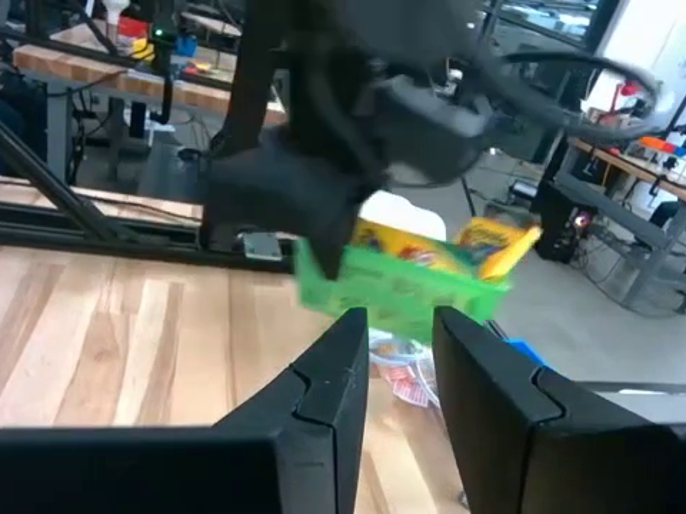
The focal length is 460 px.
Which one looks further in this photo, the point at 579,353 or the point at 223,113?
the point at 579,353

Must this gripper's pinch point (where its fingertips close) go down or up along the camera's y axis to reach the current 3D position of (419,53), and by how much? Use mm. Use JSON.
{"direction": "up", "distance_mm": 101}

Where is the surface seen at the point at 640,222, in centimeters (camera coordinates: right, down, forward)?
(200.4, -23.5, 301.1)

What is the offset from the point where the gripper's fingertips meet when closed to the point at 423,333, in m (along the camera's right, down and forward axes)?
(0.042, 0.037, 0.222)

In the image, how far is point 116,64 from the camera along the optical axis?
157.4 cm

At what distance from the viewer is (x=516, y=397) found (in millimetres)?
65

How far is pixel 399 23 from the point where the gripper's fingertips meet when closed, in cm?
12.7

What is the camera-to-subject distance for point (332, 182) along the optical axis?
24.5 centimetres

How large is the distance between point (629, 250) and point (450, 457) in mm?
3263

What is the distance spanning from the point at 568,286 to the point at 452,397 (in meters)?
3.442

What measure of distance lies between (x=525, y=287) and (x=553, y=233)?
70.7 cm

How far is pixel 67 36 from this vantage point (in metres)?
1.720

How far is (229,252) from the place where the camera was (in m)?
0.661

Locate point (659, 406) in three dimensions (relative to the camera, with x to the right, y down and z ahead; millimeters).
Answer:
(1556, 734, 2195)

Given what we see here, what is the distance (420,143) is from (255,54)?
0.288 m

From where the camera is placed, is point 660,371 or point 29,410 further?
point 660,371

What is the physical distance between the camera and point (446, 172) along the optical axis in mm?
255

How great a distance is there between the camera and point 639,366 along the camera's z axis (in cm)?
247.4

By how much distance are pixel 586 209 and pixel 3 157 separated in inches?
139.05

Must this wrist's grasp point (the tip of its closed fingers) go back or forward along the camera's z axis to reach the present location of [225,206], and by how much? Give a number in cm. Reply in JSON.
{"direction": "forward", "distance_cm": 11.4}

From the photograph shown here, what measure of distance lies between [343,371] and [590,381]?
2.532 m

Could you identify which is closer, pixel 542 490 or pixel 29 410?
pixel 542 490

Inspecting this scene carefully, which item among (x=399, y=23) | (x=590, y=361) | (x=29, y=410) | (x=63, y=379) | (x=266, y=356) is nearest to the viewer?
(x=399, y=23)

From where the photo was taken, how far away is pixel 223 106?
4.837 feet

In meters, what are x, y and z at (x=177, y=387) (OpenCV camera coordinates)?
(-0.155, 0.123, 0.447)

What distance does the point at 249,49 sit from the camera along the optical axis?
0.465m

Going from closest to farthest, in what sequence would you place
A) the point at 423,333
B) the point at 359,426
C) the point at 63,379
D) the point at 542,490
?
the point at 542,490
the point at 359,426
the point at 423,333
the point at 63,379
